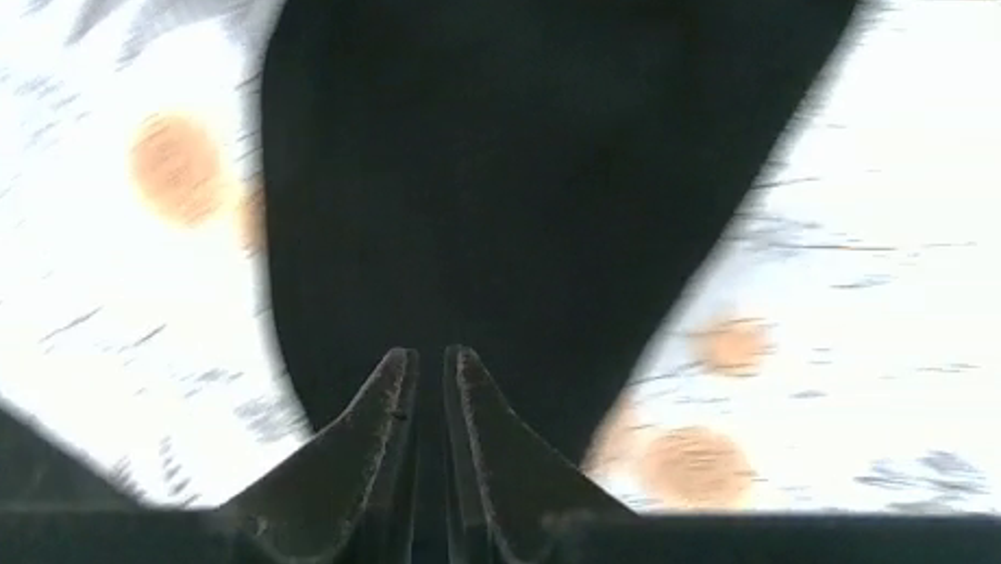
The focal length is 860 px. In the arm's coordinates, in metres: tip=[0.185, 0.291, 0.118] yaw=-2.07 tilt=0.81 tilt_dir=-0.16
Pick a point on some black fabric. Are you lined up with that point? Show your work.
Black fabric: at (536, 75)
Going straight down, the gripper lands at: (550, 287)
Offset right in the image ~ -0.004 m
Offset up in the image ~ 0.058 m
Image right, in the arm's axes = (cos(yaw), sin(yaw)) = (cos(-2.07), sin(-2.07)) = (-0.479, -0.878)
Image up, in the arm's axes = (-sin(yaw), cos(yaw)) = (0.878, -0.479)
Move = offset right * image right + offset up * image up = -0.004 * (-0.479, -0.878) + 0.058 * (0.878, -0.479) = (0.053, -0.024) m
Target = tip + move = (0.185, 0.291) + (0.053, -0.024) = (0.238, 0.267) m
Distance to move = sqrt(0.053**2 + (-0.024)**2) = 0.058 m
Lined up (within 0.02 m)? 0.058 >= 0.02, so no
